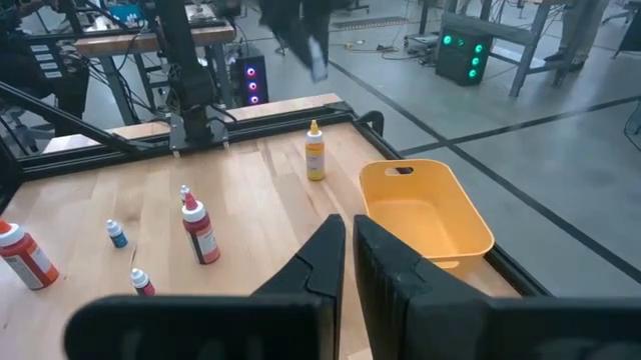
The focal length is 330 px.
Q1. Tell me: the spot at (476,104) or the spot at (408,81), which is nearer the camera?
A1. The spot at (476,104).

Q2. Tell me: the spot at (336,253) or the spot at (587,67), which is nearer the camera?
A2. The spot at (336,253).

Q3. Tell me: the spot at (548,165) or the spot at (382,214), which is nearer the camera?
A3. The spot at (382,214).

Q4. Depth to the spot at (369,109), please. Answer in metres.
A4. About 3.0 m.

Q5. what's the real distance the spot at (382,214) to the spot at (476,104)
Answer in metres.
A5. About 2.9 m.

